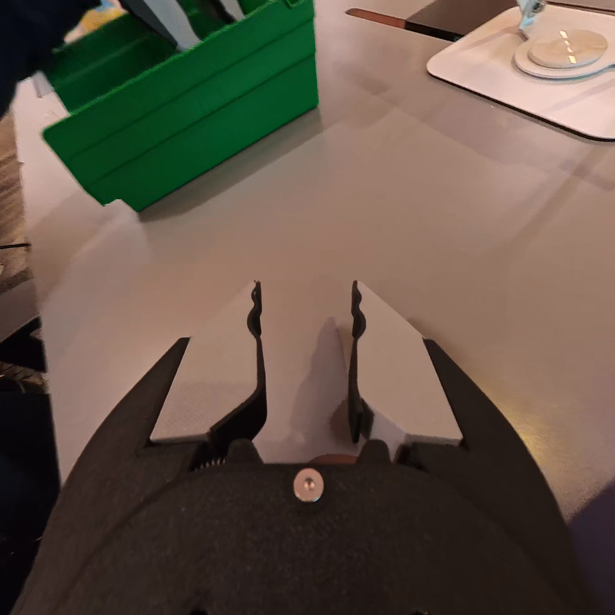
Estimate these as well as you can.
Quick one: depth of the grey table at column 416, row 216?

224 millimetres

How far from the camera would you say the spot at column 265, row 214 is?

265 millimetres

How far off is the spot at column 103, row 146 from whoever took this picture?

243 millimetres

